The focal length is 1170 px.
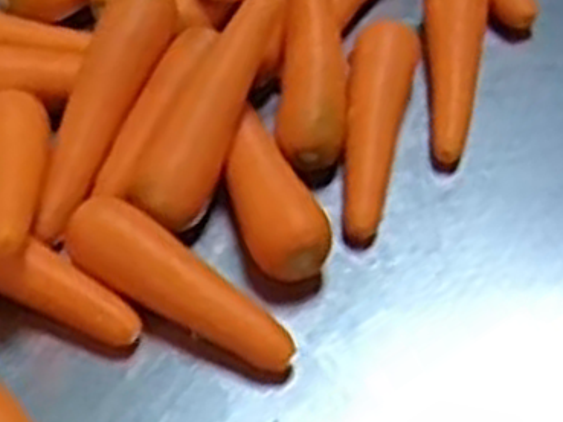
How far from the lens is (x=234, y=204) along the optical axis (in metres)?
0.713

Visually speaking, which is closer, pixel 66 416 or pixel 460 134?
pixel 66 416

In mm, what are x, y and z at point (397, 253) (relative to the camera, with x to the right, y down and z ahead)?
(71, 26, 709)

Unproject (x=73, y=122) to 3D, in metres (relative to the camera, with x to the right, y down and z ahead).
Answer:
(-0.129, -0.055, 0.734)

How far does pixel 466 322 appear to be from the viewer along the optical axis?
68.5cm

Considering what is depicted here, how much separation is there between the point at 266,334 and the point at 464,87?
0.762ft

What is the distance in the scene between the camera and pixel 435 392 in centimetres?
65.7

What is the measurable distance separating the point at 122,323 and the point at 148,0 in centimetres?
21.1

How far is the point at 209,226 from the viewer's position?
73.3 centimetres

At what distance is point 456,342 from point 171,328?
16.6cm

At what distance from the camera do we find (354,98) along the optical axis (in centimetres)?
75.2

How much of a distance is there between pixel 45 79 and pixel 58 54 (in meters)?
0.020

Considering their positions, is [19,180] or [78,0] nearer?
[19,180]

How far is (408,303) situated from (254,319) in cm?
9.8

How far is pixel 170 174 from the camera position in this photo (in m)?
0.702

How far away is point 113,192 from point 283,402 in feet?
0.554

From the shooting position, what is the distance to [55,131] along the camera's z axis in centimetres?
75.3

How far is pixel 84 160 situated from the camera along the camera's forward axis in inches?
28.48

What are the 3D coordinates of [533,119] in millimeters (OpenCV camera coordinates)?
(169, -61, 778)

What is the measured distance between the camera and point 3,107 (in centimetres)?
75.4

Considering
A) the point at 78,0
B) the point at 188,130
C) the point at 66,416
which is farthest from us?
the point at 78,0

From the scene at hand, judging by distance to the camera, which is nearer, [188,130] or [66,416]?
[66,416]

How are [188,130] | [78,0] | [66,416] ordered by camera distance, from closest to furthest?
[66,416] → [188,130] → [78,0]
